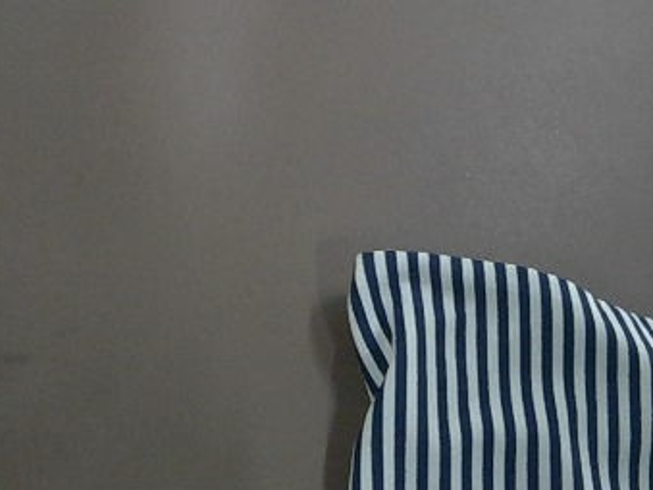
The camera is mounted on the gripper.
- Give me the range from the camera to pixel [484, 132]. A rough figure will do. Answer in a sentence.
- Pixel [484, 132] has a depth from the camera of 31 cm.
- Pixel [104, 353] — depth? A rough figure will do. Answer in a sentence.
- The picture puts pixel [104, 353] at a depth of 25 cm.
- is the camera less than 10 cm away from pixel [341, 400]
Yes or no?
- No.
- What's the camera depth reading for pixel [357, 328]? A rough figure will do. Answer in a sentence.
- Pixel [357, 328] has a depth from the camera of 27 cm.
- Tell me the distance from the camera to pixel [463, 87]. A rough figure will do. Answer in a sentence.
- Pixel [463, 87] has a depth from the camera of 32 cm.
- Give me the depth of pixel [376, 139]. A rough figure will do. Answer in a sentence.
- Relative to the camera, pixel [376, 139] sits at a depth of 30 cm.
